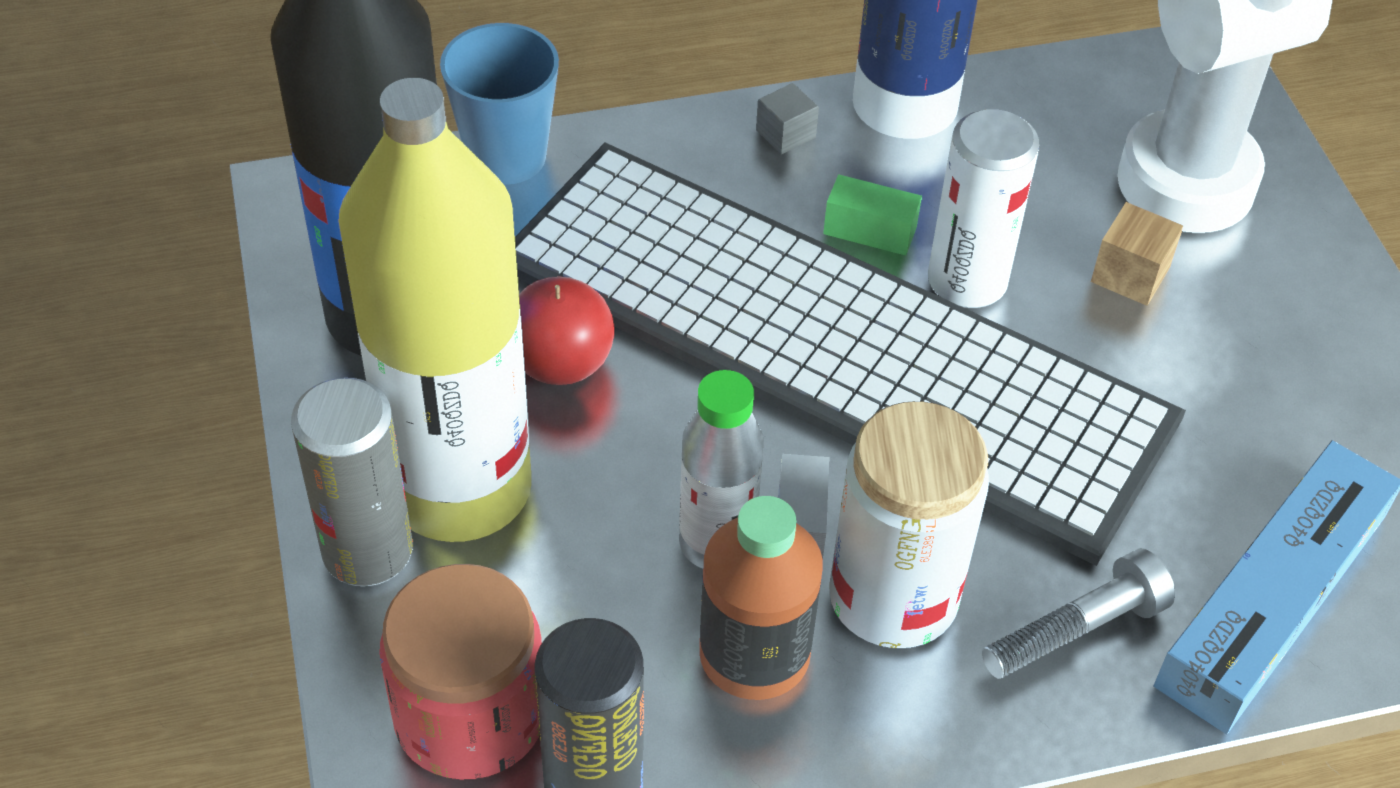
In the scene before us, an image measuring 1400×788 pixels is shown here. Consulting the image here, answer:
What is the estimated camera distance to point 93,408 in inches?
77.09

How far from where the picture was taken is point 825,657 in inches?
42.64

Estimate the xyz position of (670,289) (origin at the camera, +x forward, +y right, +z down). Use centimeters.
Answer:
(123.1, -1.9, -6.8)

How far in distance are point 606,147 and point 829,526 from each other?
33.7cm

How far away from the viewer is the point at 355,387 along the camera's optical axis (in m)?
1.02

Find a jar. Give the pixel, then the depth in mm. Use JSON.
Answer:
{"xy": [462, 671], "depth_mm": 963}

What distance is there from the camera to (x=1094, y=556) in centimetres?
111.9

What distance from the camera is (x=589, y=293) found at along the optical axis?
117.4 cm

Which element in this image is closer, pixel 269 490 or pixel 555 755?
pixel 555 755

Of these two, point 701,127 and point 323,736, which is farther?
point 701,127

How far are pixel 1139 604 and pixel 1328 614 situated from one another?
116 mm

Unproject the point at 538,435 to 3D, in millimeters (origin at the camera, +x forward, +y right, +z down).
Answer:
(1176, -100, 26)

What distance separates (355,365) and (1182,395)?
52.5cm

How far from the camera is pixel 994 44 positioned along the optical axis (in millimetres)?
2346

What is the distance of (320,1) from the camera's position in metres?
1.01

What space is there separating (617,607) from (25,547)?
0.96 m

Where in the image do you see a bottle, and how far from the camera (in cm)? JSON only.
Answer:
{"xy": [759, 601], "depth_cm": 99.2}

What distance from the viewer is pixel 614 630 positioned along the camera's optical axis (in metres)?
0.94

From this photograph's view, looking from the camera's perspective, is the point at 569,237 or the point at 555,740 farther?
the point at 569,237
